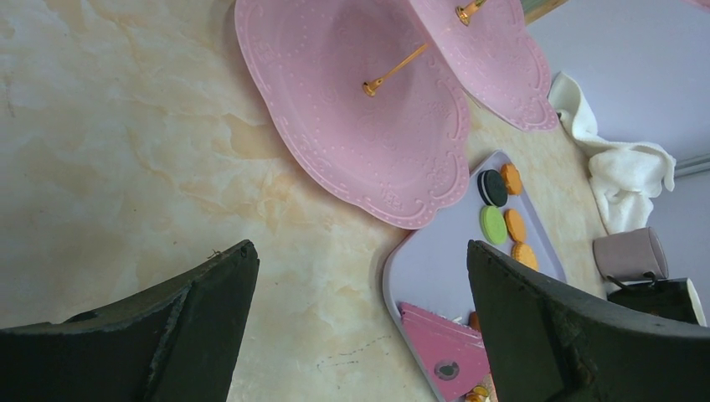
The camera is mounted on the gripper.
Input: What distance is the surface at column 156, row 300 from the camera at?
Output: Seen from the camera, the surface at column 156, row 300 lies at a depth of 8.5 centimetres.
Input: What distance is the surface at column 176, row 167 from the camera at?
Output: Seen from the camera, the surface at column 176, row 167 lies at a depth of 19.8 centimetres.
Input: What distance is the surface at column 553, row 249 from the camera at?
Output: Seen from the camera, the surface at column 553, row 249 lies at a depth of 49.8 centimetres.
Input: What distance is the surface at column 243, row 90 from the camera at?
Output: Seen from the camera, the surface at column 243, row 90 lies at a depth of 24.1 centimetres.
